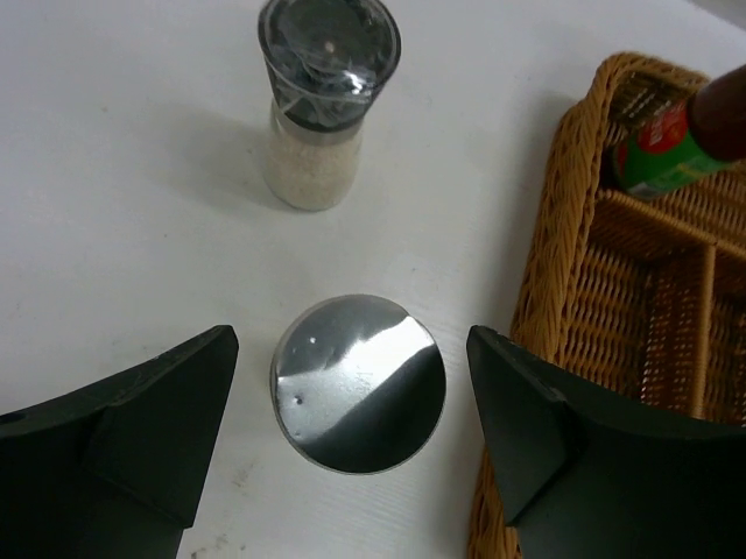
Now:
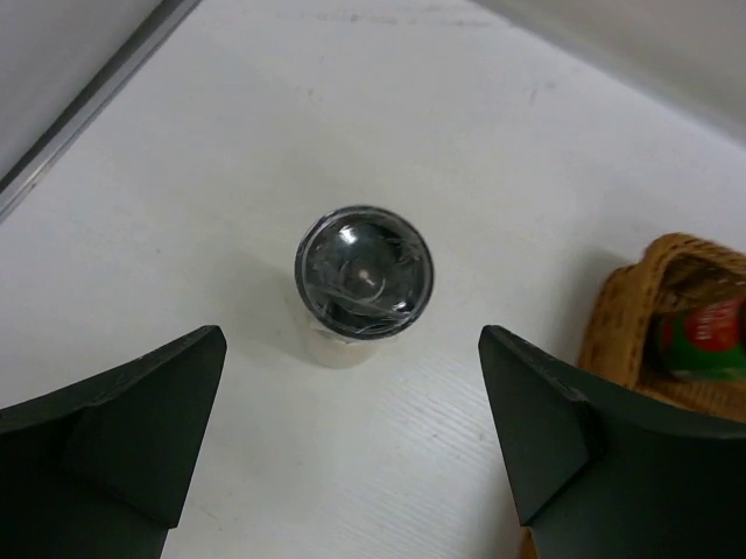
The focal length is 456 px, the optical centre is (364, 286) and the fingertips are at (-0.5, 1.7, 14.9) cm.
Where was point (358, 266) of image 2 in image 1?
[323, 30]
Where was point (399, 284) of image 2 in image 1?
[367, 46]
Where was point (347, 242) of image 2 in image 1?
[310, 5]
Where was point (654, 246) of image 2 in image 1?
[603, 64]
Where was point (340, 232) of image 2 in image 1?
out of view
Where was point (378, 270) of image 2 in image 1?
[344, 33]
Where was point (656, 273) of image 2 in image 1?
[606, 100]
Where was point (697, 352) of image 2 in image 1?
[651, 157]
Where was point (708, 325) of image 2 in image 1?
[659, 128]
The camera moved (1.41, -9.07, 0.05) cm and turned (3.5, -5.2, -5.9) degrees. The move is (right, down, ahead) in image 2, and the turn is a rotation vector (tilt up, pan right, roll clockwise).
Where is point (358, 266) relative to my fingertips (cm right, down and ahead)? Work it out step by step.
Match in image 1: (323, 30)
Lens distortion: small
Corrected for the turn = (323, 30) rotated by (-3.5, 5.2, 5.9) degrees = (389, 65)
Disparity in y = 65 - 266 = -201 px
Pixels from centre = 65 - 286 = -221 px
Depth = (focal length * move down - pixels from centre * move ahead) / disparity = (456 * (-9.07) - (-221) * 0.05) / (-201) = (-4135.92 - (-11.05)) / (-201) = -4124.87 / (-201) = 20.5 cm
Right of the camera = (x - centre x) * depth / focal length = (358 - 364) * 20.5 / 456 = -0.3 cm
Down from the camera = (y - centre y) * depth / focal length = (266 - 286) * 20.5 / 456 = -0.9 cm
From the fingertips = (right, down, depth) - fingertips = (-0.3, -0.9, 20.5) - (-0.5, 1.7, 14.9) = (0.2, -2.6, 5.6) cm
Between the fingers? no
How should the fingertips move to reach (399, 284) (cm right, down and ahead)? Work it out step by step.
Match in image 1: (367, 46)
Lens distortion: small
Corrected for the turn = (367, 46) rotated by (-3.5, 5.2, 5.9) degrees = (431, 83)
Disparity in y = 83 - 284 = -201 px
Pixels from centre = 83 - 286 = -203 px
Depth = (focal length * move down - pixels from centre * move ahead) / disparity = (456 * (-9.07) - (-203) * 0.05) / (-201) = (-4135.92 - (-10.15)) / (-201) = -4125.77 / (-201) = 20.5 cm
Right of the camera = (x - centre x) * depth / focal length = (399 - 364) * 20.5 / 456 = 1.6 cm
Down from the camera = (y - centre y) * depth / focal length = (284 - 286) * 20.5 / 456 = -0.1 cm
From the fingertips = (right, down, depth) - fingertips = (1.6, -0.1, 20.5) - (-0.5, 1.7, 14.9) = (2.1, -1.8, 5.6) cm
Between the fingers? no
